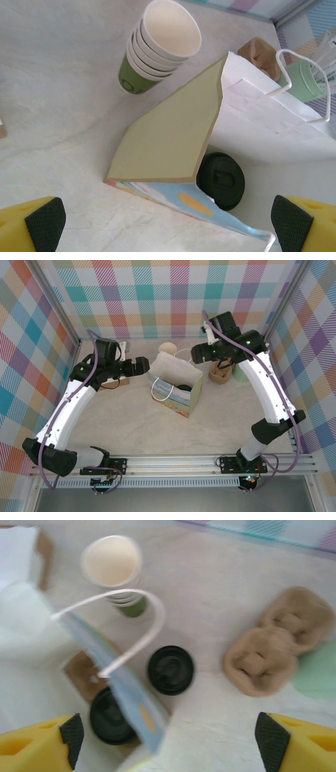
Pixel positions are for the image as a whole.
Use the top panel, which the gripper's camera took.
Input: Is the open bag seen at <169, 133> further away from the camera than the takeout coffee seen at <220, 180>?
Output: no
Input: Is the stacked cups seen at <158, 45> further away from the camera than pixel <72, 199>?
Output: no
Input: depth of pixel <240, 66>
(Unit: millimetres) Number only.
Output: 180
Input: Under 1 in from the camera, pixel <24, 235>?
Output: no
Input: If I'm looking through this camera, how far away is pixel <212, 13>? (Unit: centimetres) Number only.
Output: 60.4
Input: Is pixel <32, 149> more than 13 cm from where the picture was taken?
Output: yes
